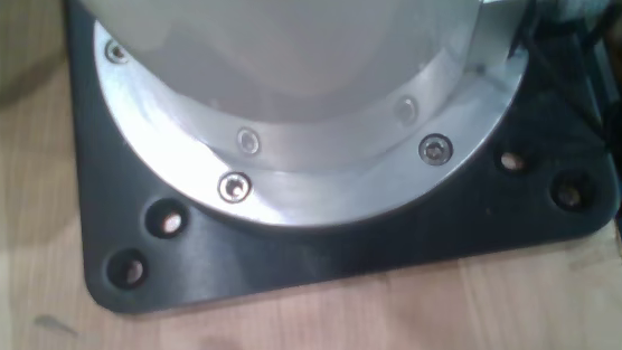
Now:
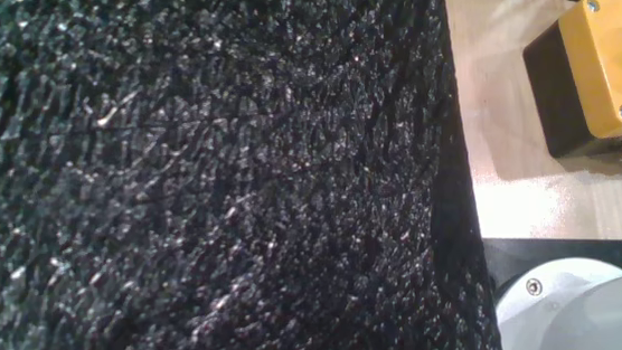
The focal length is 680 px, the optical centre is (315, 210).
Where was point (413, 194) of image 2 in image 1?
out of view
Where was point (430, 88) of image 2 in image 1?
out of view
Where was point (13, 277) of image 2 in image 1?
out of view
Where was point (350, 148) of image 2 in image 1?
out of view
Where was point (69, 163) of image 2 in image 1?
out of view
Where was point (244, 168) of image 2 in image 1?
out of view
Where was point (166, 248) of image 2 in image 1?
out of view
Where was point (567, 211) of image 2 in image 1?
out of view
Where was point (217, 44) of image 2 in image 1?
out of view
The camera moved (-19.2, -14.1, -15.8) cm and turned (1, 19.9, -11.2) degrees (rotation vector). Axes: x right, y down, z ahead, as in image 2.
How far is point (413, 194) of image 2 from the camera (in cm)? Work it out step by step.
In image 1: out of view, so can't triangulate
Depth by eye ≈ 24.9 cm
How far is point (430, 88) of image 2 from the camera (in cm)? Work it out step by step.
In image 1: out of view, so can't triangulate
Depth by eye ≈ 27.1 cm
